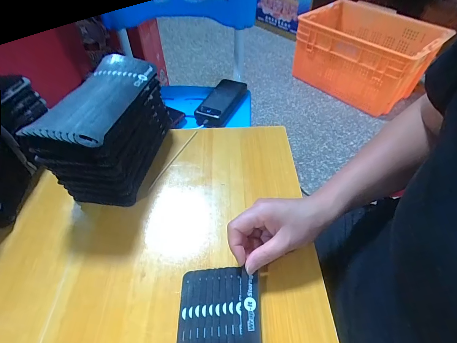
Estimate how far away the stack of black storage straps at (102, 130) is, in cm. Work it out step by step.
Endpoints: (39, 163), (154, 65)
Physical size ≈ 22.4 cm
Size in pixels = √((154 − 39)² + (163 − 65)²) = 151 px
Focal length ≈ 270 px
Distance = focal length × physical size / size in pixels = 270 × 22.4 / 151 = 40.1 cm
